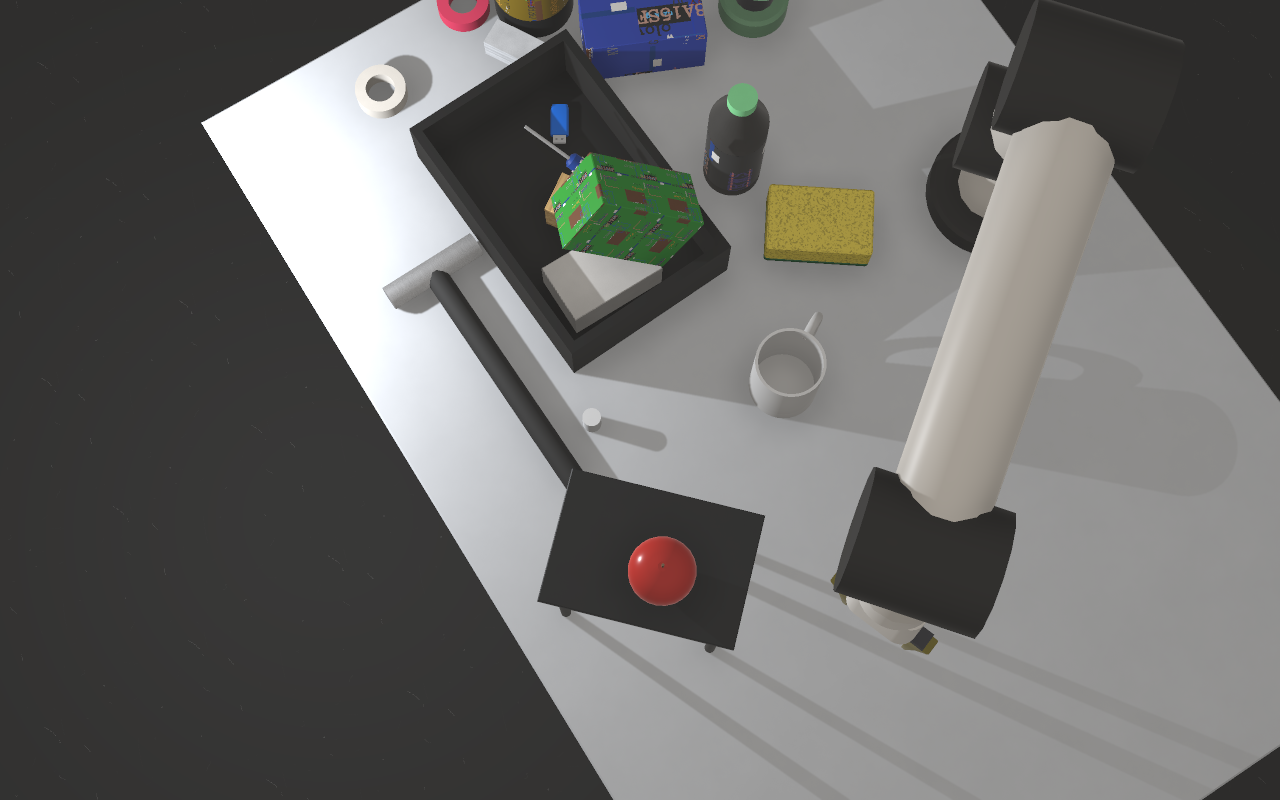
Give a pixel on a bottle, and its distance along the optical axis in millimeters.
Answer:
[735, 141], 1673 millimeters

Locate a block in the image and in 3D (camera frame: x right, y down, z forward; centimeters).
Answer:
(509, 42), at (-14.3, -39.1, 181.7)

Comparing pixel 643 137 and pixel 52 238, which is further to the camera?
pixel 52 238

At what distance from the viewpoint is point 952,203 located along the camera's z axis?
5.800 feet

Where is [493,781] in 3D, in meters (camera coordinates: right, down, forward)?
(-0.214, 0.556, 2.420)

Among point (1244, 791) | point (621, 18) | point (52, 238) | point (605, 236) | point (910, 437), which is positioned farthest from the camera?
point (52, 238)

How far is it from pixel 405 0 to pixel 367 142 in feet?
3.232

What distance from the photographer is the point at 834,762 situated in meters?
1.659

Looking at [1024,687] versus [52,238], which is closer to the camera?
[1024,687]

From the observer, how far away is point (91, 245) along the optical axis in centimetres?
261.8

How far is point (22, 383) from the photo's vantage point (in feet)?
8.405

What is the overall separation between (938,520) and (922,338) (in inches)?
19.80

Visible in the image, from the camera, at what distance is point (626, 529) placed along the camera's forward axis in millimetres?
1562

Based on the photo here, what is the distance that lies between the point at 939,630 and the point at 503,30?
796mm

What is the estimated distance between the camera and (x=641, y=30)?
5.801ft

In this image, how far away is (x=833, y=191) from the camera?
1765 millimetres

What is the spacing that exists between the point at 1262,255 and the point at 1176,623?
1126 millimetres

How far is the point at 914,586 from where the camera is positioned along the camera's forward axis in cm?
129.4

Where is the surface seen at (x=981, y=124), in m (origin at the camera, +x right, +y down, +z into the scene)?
(0.327, -0.264, 1.592)
